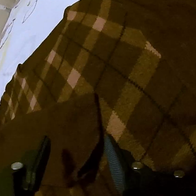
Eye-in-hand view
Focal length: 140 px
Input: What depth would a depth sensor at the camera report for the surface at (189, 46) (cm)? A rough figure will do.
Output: 8
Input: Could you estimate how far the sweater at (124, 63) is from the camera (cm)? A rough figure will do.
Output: 12
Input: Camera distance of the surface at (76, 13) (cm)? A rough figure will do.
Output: 19
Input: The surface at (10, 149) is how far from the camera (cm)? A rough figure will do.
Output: 22
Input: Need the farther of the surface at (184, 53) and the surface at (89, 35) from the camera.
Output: surface at (89, 35)
